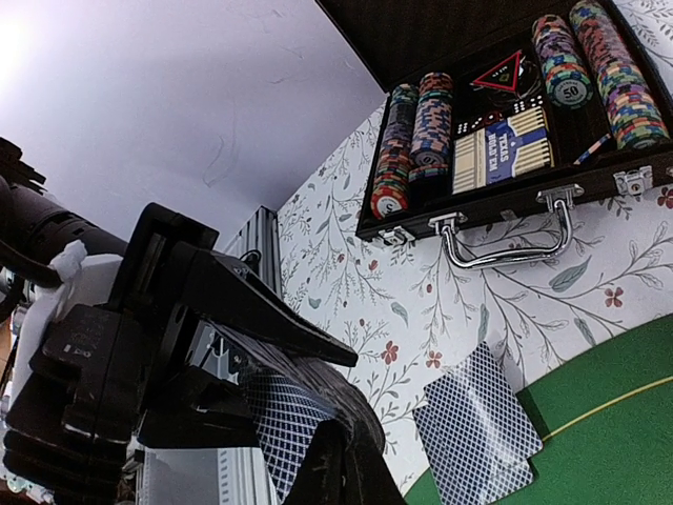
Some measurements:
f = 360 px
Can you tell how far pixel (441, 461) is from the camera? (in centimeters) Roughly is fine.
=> 20
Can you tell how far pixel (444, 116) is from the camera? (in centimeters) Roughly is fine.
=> 32
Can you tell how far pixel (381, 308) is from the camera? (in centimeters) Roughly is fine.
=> 33
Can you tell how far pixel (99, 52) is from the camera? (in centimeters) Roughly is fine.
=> 42
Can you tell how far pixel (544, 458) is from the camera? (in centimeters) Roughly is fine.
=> 16
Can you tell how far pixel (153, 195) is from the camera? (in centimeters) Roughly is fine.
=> 62
